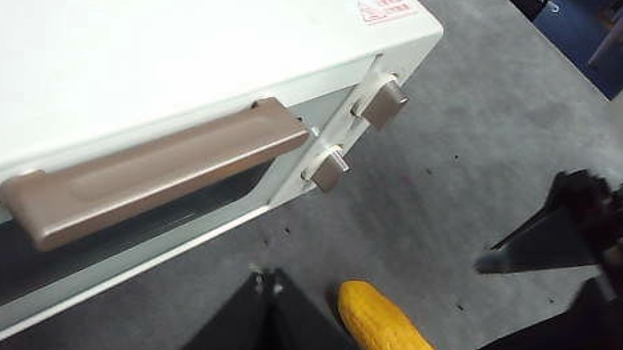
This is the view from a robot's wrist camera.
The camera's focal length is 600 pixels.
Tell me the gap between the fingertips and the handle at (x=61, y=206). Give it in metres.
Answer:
0.107m.
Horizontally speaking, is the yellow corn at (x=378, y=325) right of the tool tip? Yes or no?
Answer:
Yes.
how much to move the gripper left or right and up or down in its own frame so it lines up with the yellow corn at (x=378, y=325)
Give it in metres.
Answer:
0.079m to the right, 0.187m down.
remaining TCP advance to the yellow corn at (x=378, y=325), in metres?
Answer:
0.252m.
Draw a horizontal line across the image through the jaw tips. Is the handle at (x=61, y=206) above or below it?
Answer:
Above.
